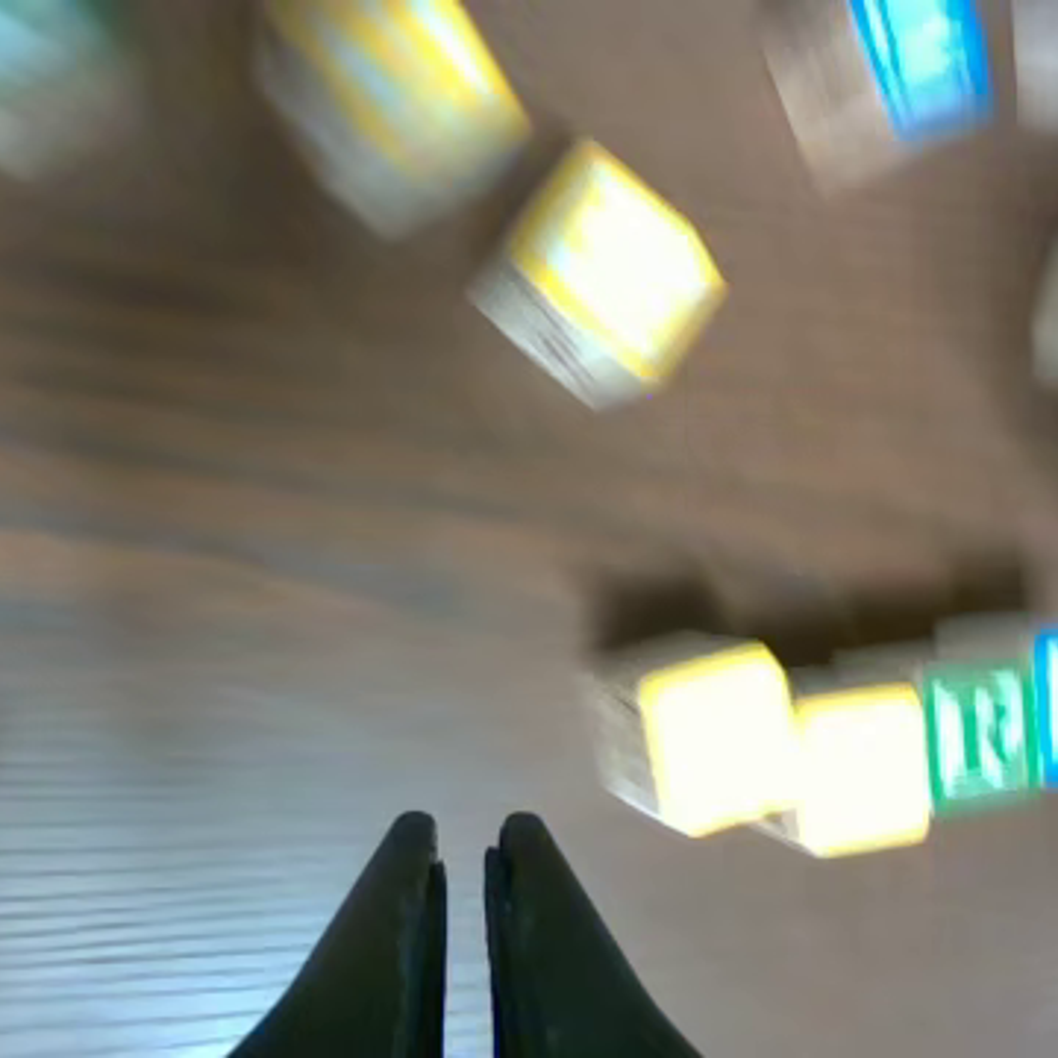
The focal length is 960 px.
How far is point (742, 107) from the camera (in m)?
0.236
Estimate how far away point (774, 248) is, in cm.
23.7
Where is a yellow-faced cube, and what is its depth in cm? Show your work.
Location: (601, 292)
Opposite edges: (541, 362), (666, 206)
Size in pixels = √((666 - 541)² + (362 - 206)²) = 200 px
True size ≈ 4.2 cm
Distance from the camera = focal length · true size / size in pixels = 960 · 4.2 / 200 = 20.2 cm
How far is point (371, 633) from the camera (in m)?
0.207
